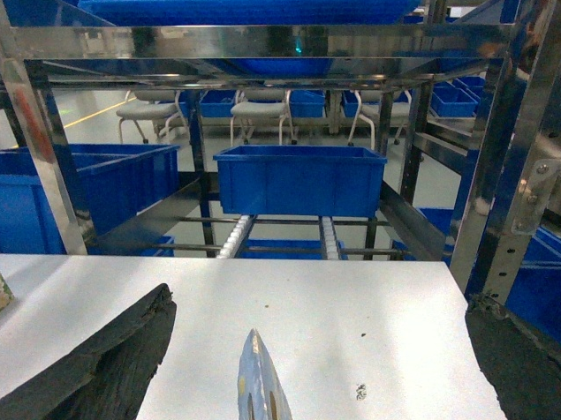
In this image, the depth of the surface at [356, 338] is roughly 16.6 inches.
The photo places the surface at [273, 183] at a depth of 38.3 inches.
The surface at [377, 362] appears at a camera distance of 15.4 inches.
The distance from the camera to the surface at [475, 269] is 24.2 inches.
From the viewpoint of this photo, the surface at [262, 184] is 38.4 inches away.
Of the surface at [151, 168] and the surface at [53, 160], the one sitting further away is the surface at [151, 168].
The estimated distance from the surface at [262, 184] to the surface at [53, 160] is 20.9 inches.
